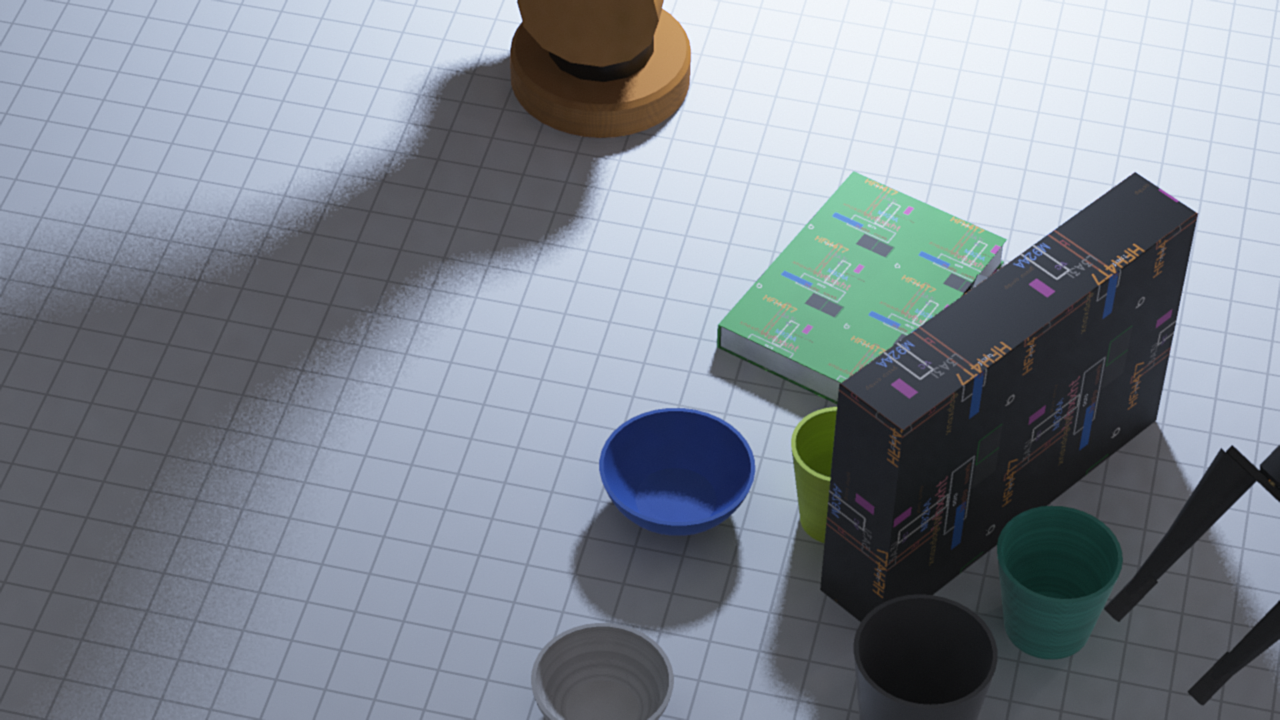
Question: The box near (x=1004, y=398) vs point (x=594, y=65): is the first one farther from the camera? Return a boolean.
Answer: False

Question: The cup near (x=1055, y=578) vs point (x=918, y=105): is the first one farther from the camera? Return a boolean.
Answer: False

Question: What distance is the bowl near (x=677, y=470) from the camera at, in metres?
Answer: Around 2.22 meters

